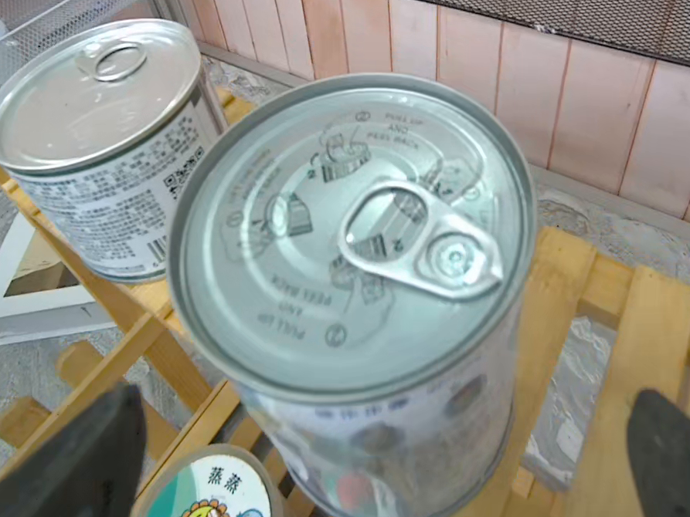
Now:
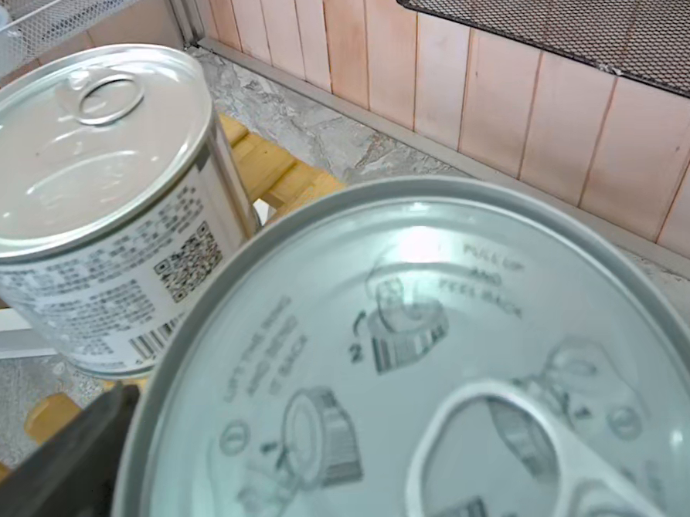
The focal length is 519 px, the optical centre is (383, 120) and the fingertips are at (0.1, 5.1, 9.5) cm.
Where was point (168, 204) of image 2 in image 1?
[171, 129]
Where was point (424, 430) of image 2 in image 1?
[351, 205]
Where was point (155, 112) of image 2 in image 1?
[156, 68]
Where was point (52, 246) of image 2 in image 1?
[87, 159]
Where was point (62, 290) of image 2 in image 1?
[96, 197]
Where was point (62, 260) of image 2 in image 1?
[96, 170]
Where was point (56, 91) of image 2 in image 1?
[76, 59]
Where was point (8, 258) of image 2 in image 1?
[56, 169]
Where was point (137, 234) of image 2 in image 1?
[150, 151]
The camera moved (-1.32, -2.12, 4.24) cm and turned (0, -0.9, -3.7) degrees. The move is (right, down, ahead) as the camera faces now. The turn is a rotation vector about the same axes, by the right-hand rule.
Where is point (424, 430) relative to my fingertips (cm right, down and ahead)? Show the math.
Same point in image 1: (351, 205)
Lens distortion: small
Without the rotation = (351, 205) rotated by (0, 0.9, 3.7) degrees = (354, 203)
Shift in y = 203 − 430 = -227 px
Pixels from centre = 203 − 120 = 83 px
Depth = (focal length × move down − pixels from centre × move ahead) ÷ shift = (519 × (-2.12) − 83 × 4.24) ÷ (-227) = (-1100.28 − 351.92) ÷ (-227) = -1452.2 ÷ (-227) = 6.4 cm
Right of the camera ≈ 0.5 cm
Down from the camera ≈ 3.6 cm
Offset = (right, down, depth) − fingertips = (0.5, 3.6, 6.4) − (0.1, 5.1, 9.5) = (0.4, -1.5, -3.1) cm
Is that point where the fingertips would close? no
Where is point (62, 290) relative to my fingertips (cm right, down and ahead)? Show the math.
Same point in image 1: (96, 197)
Lens distortion: small
Without the rotation = (96, 197) rotated by (0, 0.9, 3.7) degrees = (102, 178)
Shift in y = 178 − 290 = -112 px
Pixels from centre = 178 − 120 = 58 px
Depth = (focal length × move down − pixels from centre × move ahead) ÷ shift = (519 × (-2.12) − 58 × 4.24) ÷ (-112) = (-1100.28 − 245.92) ÷ (-112) = -1346.2 ÷ (-112) = 12.0 cm
Right of the camera ≈ -7.4 cm
Down from the camera ≈ 3.7 cm
Offset = (right, down, depth) − fingertips = (-7.4, 3.7, 12.0) − (0.1, 5.1, 9.5) = (-7.5, -1.4, 2.5) cm
Is that point where the fingertips would close? no
